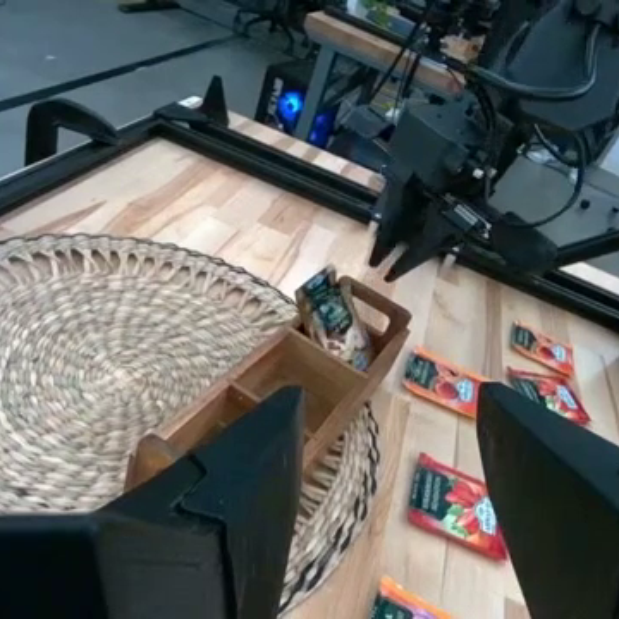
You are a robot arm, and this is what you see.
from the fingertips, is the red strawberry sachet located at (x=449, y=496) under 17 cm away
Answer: no
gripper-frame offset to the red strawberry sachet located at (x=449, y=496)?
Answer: 6.8 cm to the right, 21.3 cm down and 24.7 cm forward
